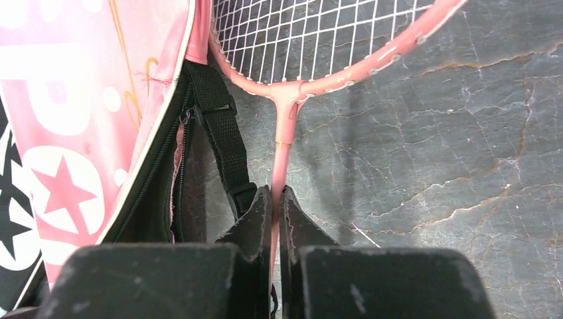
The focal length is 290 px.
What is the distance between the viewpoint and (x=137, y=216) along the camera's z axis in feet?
0.619

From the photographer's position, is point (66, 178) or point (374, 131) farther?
point (66, 178)

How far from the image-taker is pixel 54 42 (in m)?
0.252

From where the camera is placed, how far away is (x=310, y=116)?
0.218m

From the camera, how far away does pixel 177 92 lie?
15.3 cm

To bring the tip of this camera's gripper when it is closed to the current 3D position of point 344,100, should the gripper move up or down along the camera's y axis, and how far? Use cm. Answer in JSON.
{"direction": "up", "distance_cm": 6.0}

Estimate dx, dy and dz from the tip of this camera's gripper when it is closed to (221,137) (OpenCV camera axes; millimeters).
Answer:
(-32, -30, 13)

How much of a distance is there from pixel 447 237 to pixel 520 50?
12.5cm

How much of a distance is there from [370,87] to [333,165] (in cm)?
6.2

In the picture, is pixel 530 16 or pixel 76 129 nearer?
pixel 530 16

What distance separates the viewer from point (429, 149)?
0.632 feet

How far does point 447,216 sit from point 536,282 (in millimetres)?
64

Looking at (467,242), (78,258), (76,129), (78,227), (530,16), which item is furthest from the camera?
(78,227)

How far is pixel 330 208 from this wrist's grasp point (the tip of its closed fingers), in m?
0.085

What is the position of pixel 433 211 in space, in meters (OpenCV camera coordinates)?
(0.106, 0.035, 0.197)

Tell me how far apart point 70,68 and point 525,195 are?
36.3cm

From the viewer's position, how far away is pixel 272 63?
220 mm

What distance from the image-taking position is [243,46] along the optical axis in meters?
0.226

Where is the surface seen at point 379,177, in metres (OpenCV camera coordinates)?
(0.071, 0.012, 0.206)

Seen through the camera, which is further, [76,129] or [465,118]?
[76,129]

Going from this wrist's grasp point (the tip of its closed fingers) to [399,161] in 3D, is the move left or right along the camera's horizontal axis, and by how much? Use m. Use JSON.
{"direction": "right", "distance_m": 0.085}

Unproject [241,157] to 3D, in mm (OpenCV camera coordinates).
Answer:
(-22, -2, 169)

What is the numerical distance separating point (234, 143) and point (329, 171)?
84 mm

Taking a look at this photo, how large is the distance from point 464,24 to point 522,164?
0.307ft

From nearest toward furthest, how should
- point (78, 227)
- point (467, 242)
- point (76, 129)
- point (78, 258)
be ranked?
point (78, 258) < point (467, 242) < point (76, 129) < point (78, 227)

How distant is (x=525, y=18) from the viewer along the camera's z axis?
6.55 inches

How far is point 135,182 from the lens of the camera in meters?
0.170
